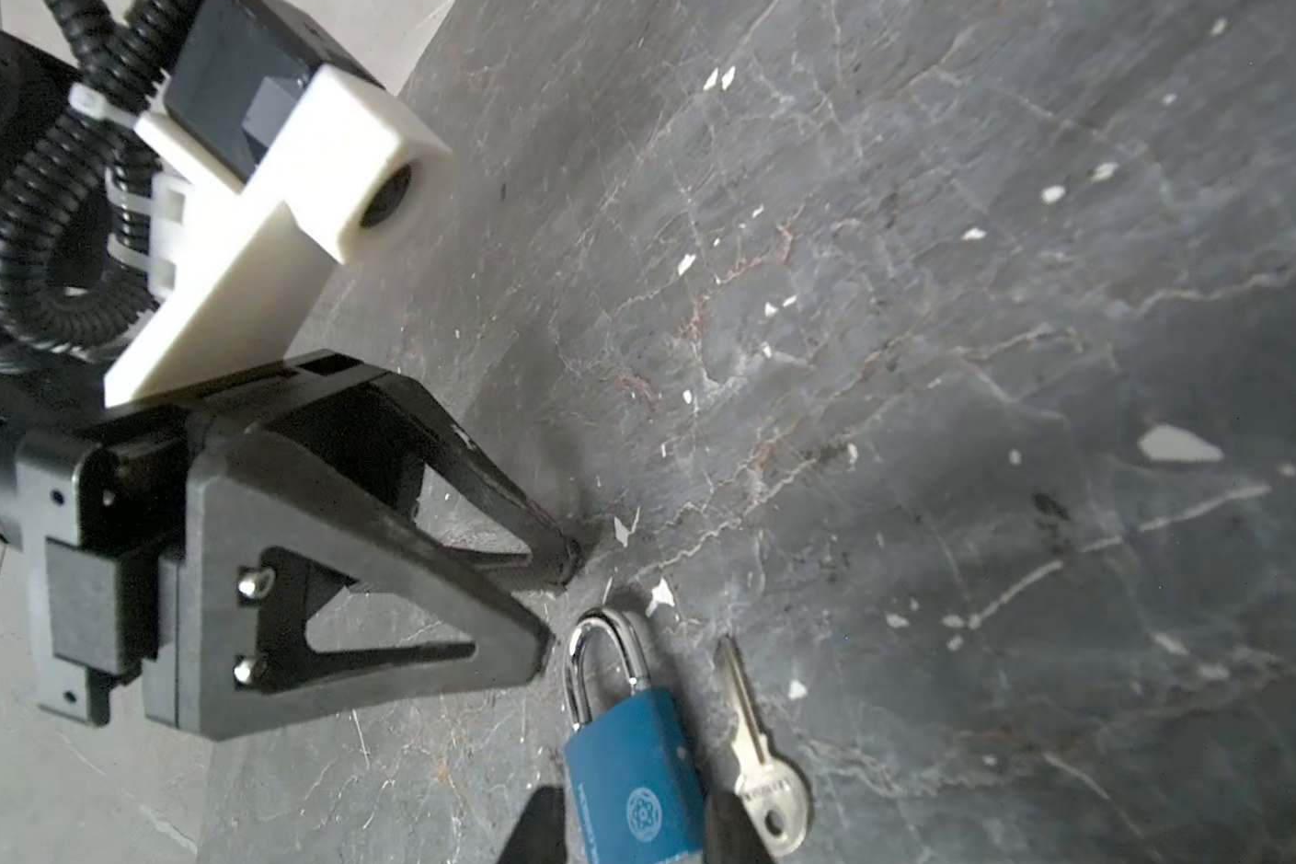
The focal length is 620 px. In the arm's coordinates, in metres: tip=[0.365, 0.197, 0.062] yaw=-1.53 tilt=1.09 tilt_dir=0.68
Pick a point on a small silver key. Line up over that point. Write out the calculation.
Small silver key: pixel (768, 783)
Where the gripper would land: (811, 781)
Error right in the image ≈ -0.010 m
Error up in the image ≈ -0.002 m
Image right, in the arm's axes = (cos(yaw), sin(yaw)) = (cos(-1.53), sin(-1.53)) = (0.041, -0.999)
Image up, in the arm's axes = (-sin(yaw), cos(yaw)) = (0.999, 0.041)
Move = error right × image right + error up × image up = -0.010 × (0.041, -0.999) + (-0.002) × (0.999, 0.041) = (-0.002, 0.010) m
New position = tip + move = (0.365, 0.197) + (-0.002, 0.010) = (0.363, 0.207) m
Distance to move = √((-0.002)² + 0.010²) = 0.010 m
Lined up already (within 0.02 m)? 0.010 < 0.02, so yes
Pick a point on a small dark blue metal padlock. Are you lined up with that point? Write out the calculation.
Small dark blue metal padlock: pixel (633, 779)
Where the gripper would land: (811, 781)
Error right in the image ≈ -0.039 m
Error up in the image ≈ -0.001 m
Image right, in the arm's axes = (cos(yaw), sin(yaw)) = (cos(-1.53), sin(-1.53)) = (0.041, -0.999)
Image up, in the arm's axes = (-sin(yaw), cos(yaw)) = (0.999, 0.041)
Move = error right × image right + error up × image up = -0.039 × (0.041, -0.999) + (-0.001) × (0.999, 0.041) = (-0.003, 0.039) m
New position = tip + move = (0.365, 0.197) + (-0.003, 0.039) = (0.362, 0.236) m
Distance to move = √((-0.003)² + 0.039²) = 0.039 m
Lined up (within 0.02 m)? 0.039 ≥ 0.02, so no
